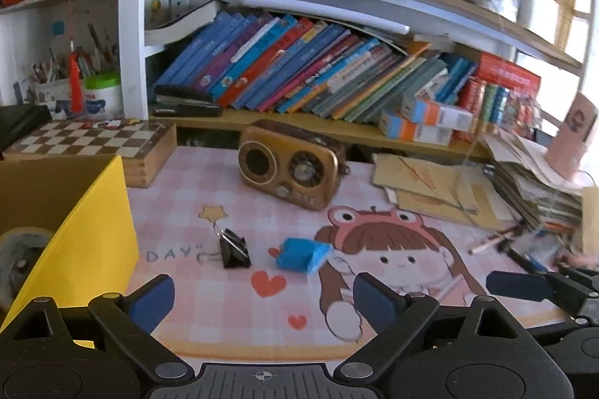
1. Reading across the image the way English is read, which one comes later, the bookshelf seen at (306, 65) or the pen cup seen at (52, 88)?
the bookshelf
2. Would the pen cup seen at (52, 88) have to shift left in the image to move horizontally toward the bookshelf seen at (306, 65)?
no
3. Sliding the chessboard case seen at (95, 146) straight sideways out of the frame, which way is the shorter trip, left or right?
left
